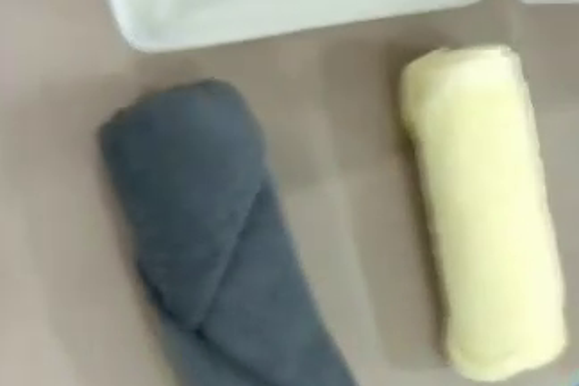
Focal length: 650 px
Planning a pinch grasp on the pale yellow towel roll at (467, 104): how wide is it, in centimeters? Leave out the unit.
7.6
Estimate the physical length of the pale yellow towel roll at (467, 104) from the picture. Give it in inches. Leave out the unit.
8.1
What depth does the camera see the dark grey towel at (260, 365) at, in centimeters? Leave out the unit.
29.7
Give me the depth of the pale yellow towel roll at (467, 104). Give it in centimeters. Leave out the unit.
38.4
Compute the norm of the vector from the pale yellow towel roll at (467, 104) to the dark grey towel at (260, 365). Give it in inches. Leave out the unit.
7.8
